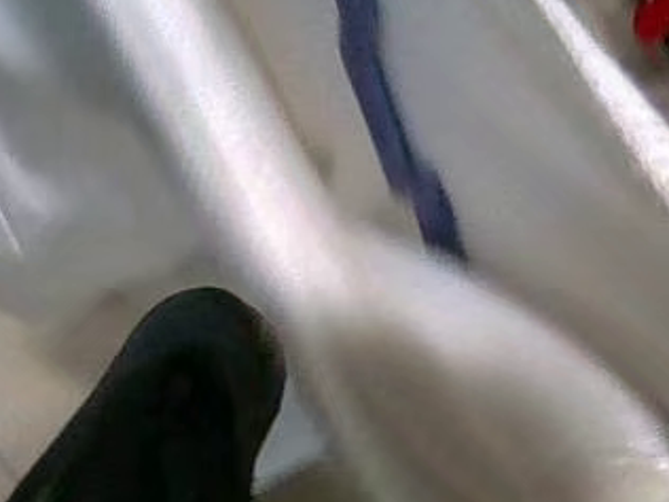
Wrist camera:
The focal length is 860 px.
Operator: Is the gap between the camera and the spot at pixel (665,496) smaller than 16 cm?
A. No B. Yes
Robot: B
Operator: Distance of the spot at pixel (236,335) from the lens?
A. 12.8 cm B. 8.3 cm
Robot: B
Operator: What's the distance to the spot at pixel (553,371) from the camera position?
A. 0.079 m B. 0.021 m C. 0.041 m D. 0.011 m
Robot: A
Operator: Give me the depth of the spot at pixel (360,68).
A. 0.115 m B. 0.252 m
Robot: A
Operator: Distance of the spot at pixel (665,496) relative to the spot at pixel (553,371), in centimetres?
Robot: 1.6 cm
